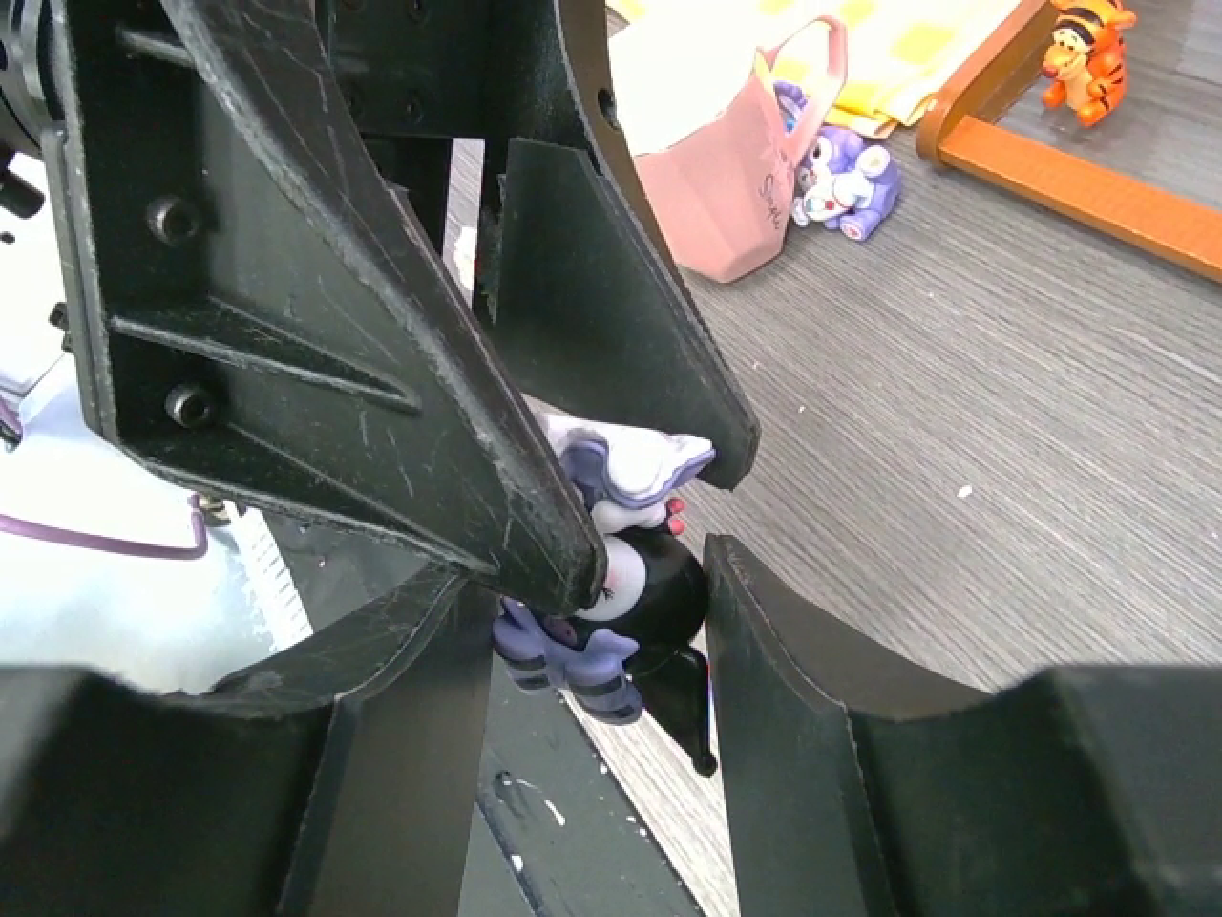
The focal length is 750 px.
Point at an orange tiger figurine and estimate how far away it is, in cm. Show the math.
Position in the image: (1083, 62)
Endpoints: (1045, 54), (1125, 67)
Span in pixels = √((1125 − 1045)² + (67 − 54)²) = 81 px
Actual span ≈ 3.1 cm
Distance = focal length × actual span ÷ span in pixels = 750 × 3.1 ÷ 81 = 28.7 cm
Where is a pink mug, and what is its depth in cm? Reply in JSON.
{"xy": [718, 182], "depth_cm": 31.1}
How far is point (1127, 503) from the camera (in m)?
0.276
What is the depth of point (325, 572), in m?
0.436
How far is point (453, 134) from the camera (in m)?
0.155
